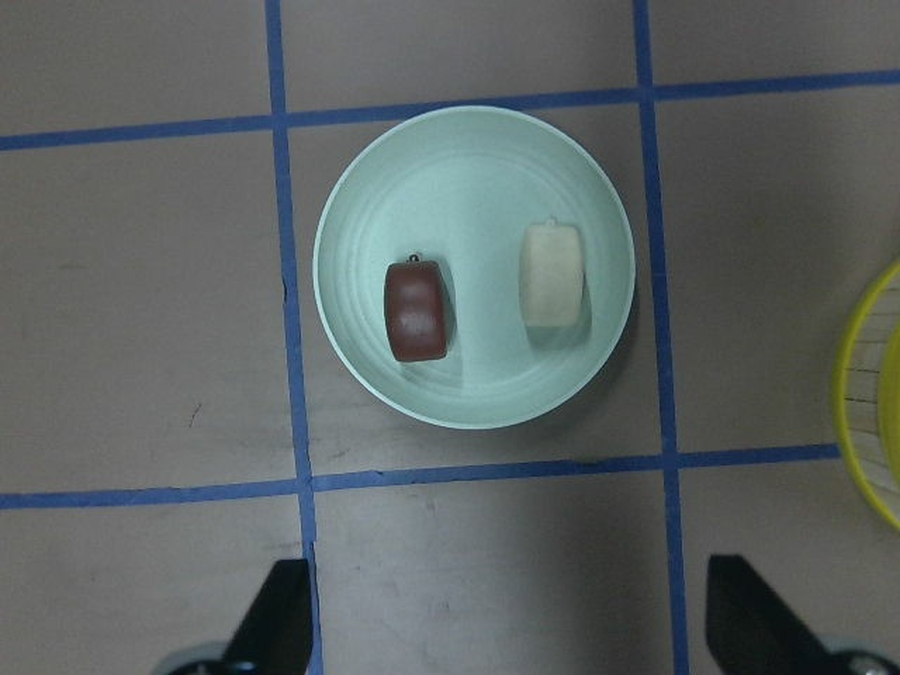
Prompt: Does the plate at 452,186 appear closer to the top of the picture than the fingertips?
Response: yes

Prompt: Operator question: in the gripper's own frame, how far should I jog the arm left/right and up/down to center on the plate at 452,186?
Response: 1.4 centimeters to the left, 12.9 centimeters up

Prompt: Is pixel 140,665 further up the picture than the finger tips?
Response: no

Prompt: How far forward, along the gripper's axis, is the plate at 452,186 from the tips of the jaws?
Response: 28.2 centimeters

